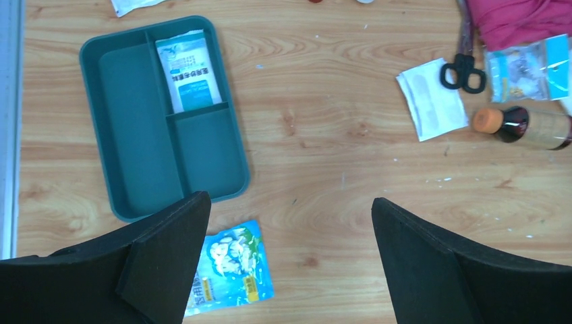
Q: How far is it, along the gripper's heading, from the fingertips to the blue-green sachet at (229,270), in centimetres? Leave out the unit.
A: 3.8
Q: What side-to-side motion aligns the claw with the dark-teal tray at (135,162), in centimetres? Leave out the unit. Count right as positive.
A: -18.8
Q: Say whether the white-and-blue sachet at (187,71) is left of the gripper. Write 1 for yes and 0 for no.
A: 1
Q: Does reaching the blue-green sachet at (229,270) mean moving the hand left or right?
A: left
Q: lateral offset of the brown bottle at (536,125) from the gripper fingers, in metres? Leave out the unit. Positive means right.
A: 0.275
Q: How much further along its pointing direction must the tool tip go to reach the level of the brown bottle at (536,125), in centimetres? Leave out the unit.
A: 16.6
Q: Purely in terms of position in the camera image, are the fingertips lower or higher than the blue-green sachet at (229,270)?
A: higher
